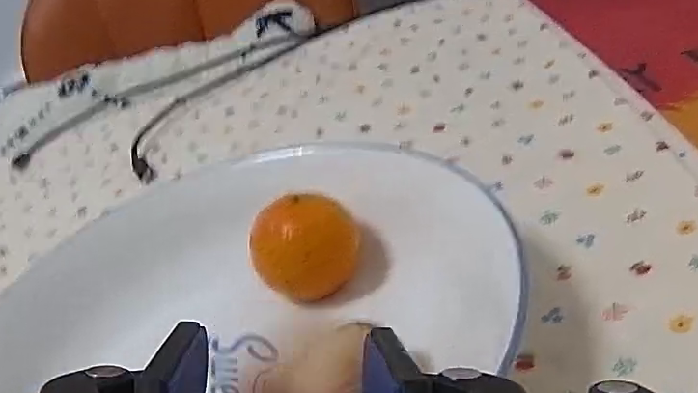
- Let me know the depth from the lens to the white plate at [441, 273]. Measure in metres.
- around 0.24 metres
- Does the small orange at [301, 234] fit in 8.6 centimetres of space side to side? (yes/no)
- yes
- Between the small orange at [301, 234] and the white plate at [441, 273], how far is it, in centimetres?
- around 5 centimetres
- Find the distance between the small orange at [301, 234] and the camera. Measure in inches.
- around 10 inches
